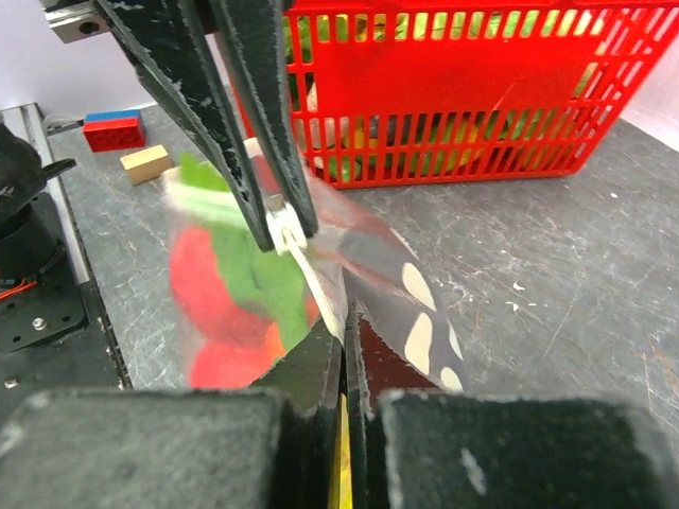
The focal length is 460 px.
[request] is the point at [280, 333] behind the point at [163, 162] depth-wise
(Y/N)
[reply] N
[request] Where along the depth axis is the point at [68, 343], counting from the camera? (in cm) Tell me briefly.
[reply] Roughly 40.5 cm from the viewpoint.
[request] Quick one: the point at [624, 246] or the point at [295, 148], which is farther out from the camera? Answer in a sentence.
[reply] The point at [624, 246] is more distant.
